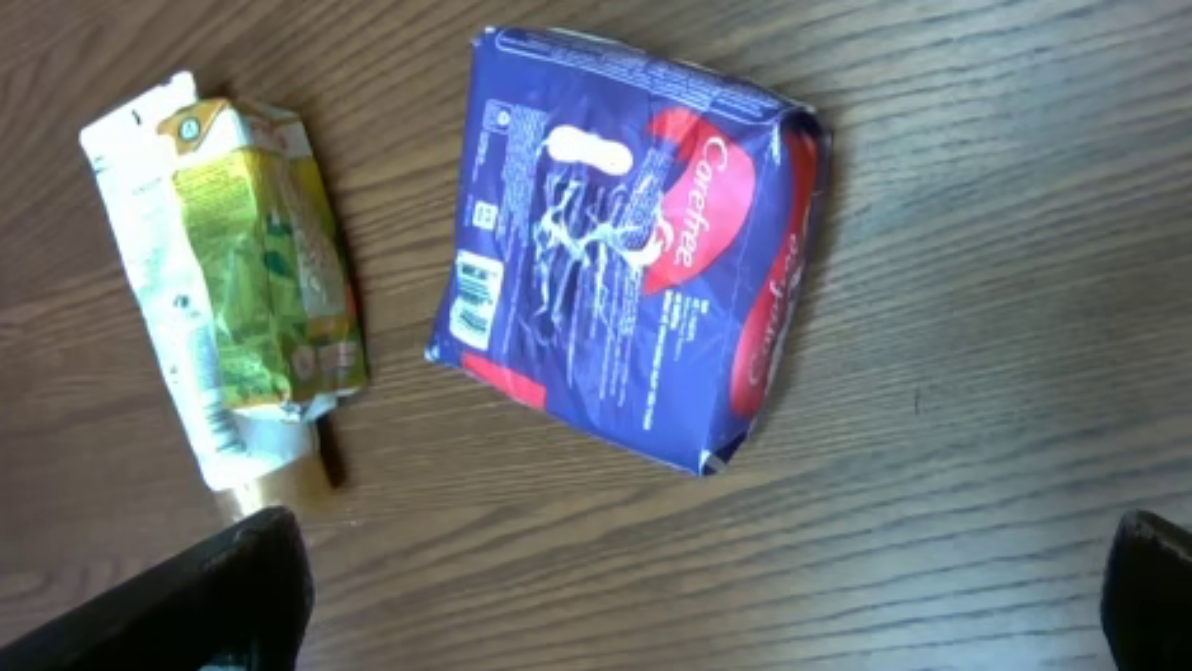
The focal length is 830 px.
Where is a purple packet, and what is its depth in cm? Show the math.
Pixel: (644, 169)
Opposite edges: (560, 419), (669, 61)
Size in pixels = √((669 − 560)² + (419 − 61)²) = 374 px
True size ≈ 12.6 cm
Depth = focal length × true size / size in pixels = 830 × 12.6 / 374 = 28.0 cm
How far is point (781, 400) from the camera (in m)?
0.32
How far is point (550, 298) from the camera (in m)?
0.28
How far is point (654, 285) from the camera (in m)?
0.26
